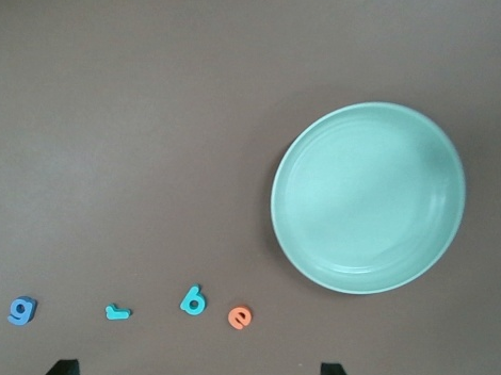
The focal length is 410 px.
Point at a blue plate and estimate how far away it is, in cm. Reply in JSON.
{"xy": [369, 193], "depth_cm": 44.0}
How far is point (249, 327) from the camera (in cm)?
47.7
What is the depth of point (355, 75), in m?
0.420
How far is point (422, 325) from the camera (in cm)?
47.3
